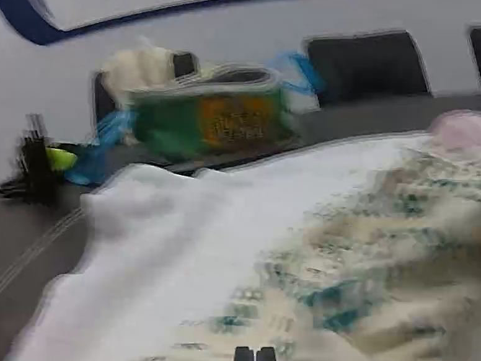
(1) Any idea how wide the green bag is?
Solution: about 15.0 cm
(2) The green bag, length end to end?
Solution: about 29.0 cm
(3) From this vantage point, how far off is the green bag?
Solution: about 80.8 cm
